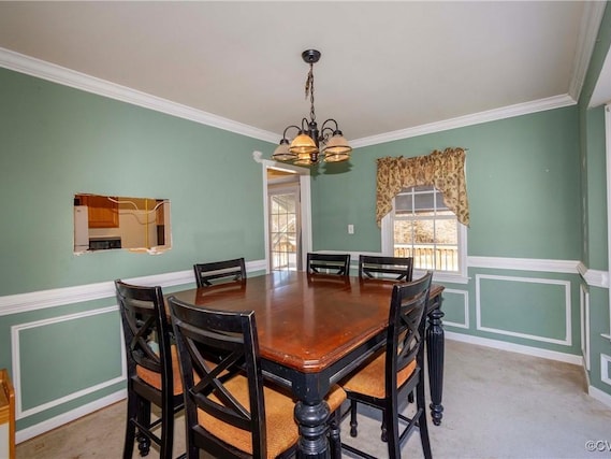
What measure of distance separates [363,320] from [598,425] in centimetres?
183

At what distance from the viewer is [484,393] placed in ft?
7.80

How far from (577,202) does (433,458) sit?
2.49 meters

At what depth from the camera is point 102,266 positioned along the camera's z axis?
2423mm

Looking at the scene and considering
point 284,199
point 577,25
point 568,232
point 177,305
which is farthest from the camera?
point 284,199

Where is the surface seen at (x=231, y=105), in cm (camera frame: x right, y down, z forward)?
(-68, -114, 294)

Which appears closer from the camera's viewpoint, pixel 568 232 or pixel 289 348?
pixel 289 348

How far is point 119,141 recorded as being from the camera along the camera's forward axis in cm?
253

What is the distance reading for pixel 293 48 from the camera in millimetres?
1983

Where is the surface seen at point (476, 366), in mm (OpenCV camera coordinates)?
(1534, 1224, 2844)

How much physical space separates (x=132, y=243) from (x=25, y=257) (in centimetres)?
92

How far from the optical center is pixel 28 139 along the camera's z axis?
209 centimetres

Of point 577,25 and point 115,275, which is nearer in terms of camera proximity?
point 577,25

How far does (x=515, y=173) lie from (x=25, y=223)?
13.2 feet

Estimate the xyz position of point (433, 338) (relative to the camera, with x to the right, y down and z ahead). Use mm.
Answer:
(826, 700, 2049)

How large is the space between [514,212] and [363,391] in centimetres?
255

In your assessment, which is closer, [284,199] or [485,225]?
[485,225]

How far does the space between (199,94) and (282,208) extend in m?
2.93

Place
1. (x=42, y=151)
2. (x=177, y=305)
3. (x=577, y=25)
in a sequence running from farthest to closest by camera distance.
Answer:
(x=42, y=151)
(x=577, y=25)
(x=177, y=305)

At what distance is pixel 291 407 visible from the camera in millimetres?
1317

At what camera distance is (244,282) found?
2539mm

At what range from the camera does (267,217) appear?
3828 mm

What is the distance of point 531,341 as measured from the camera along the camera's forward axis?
304cm
